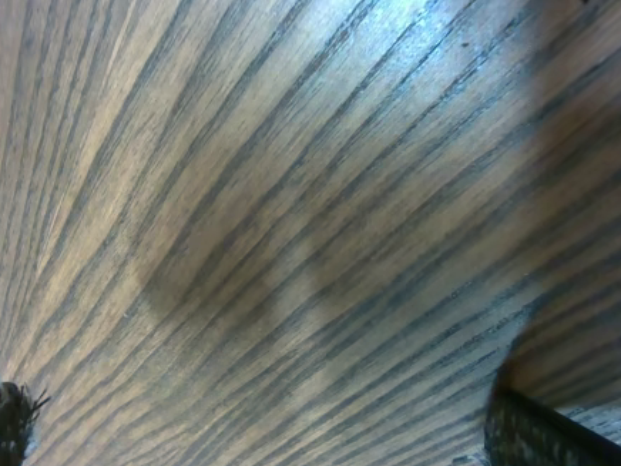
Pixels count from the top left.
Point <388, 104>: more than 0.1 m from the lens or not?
No
